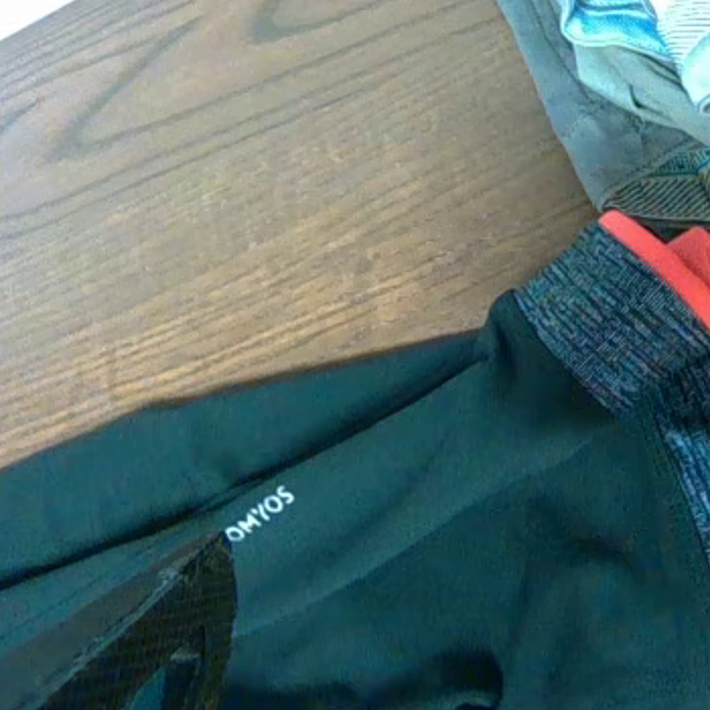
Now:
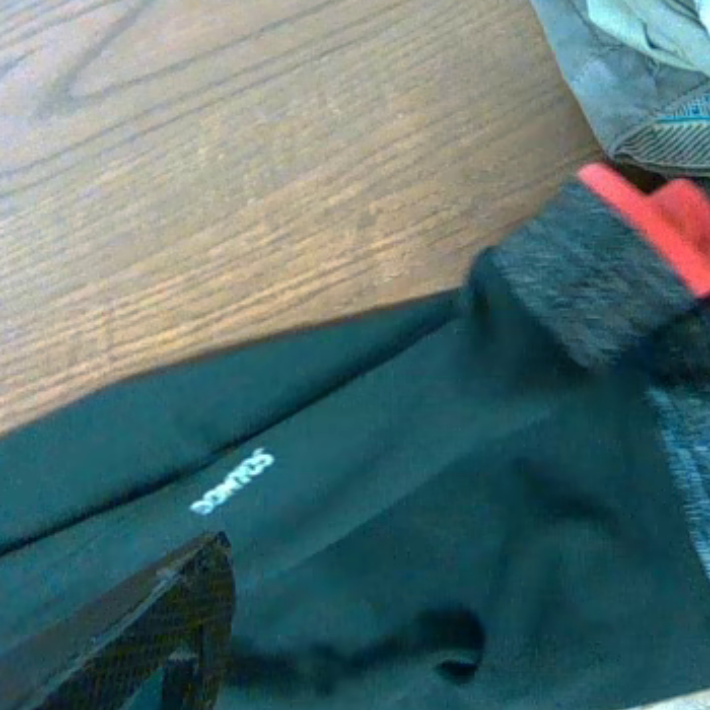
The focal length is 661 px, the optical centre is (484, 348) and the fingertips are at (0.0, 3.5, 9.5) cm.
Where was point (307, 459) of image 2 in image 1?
[328, 497]
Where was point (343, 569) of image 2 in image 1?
[360, 607]
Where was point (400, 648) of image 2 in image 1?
[416, 690]
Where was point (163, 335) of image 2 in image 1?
[164, 376]
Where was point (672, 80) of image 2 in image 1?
[657, 136]
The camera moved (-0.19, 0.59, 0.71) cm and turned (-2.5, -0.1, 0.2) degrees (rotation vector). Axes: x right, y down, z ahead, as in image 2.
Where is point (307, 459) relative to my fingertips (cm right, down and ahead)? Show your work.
Match in image 1: (328, 497)
Lens distortion: too large to triangulate
Depth ~ 25.0 cm
Right of the camera = (x - centre x) * depth / focal length = (307 - 484) * 25.0 / 661 = -6.7 cm
Down from the camera = (y - centre y) * depth / focal length = (459 - 348) * 25.0 / 661 = 4.2 cm
From the fingertips = (right, down, depth) - fingertips = (-6.7, 4.2, 25.0) - (0.0, 3.5, 9.5) = (-6.7, 0.7, 15.5) cm
If I closed now, would that point be between the fingertips? no
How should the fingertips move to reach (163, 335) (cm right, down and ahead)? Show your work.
Match in image 1: (164, 376)
Lens distortion: small
Corrected for the turn = (164, 376) rotated by (2.5, 0.1, -0.2) degrees = (166, 348)
Parallax in y = 348 - 335 = 13 px
Pixels from centre = 348 - 348 = 0 px
Depth = (focal length * move down - pixels from centre * move ahead) / parallax = (661 * 0.59 - 0 * 0.71) / 13 = (389.99 - 0) / 13 = 389.99 / 13 = 30.0 cm
Right of the camera = (x - centre x) * depth / focal length = (163 - 484) * 30.0 / 661 = -14.6 cm
Down from the camera = (y - centre y) * depth / focal length = (335 - 348) * 30.0 / 661 = -0.6 cm
From the fingertips = (right, down, depth) - fingertips = (-14.6, -0.6, 30.0) - (0.0, 3.5, 9.5) = (-14.6, -4.1, 20.5) cm
If I closed now, would that point be between the fingertips? no
